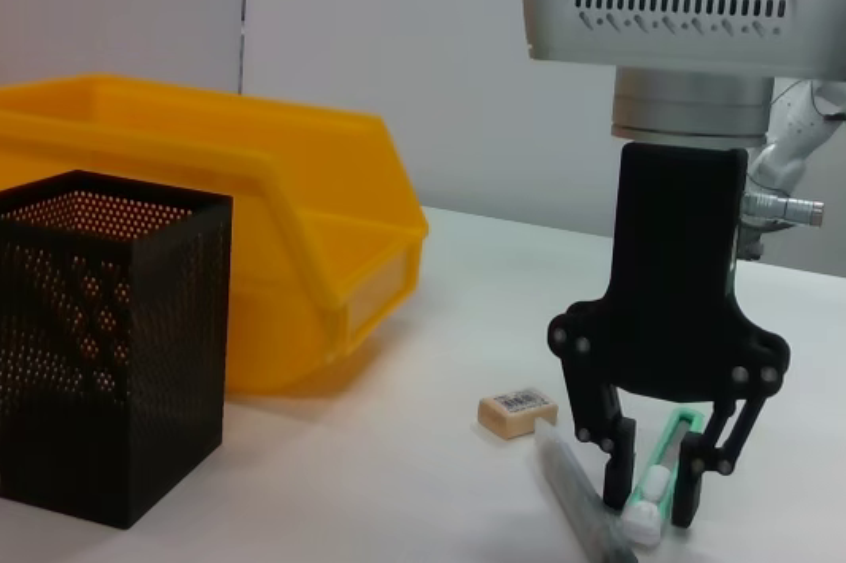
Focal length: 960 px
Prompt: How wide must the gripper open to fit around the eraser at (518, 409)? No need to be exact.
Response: 2 cm

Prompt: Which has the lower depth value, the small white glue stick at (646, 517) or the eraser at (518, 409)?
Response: The small white glue stick

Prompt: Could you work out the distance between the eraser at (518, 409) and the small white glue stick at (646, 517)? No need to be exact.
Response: 9 cm

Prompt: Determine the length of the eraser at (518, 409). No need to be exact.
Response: 4 cm

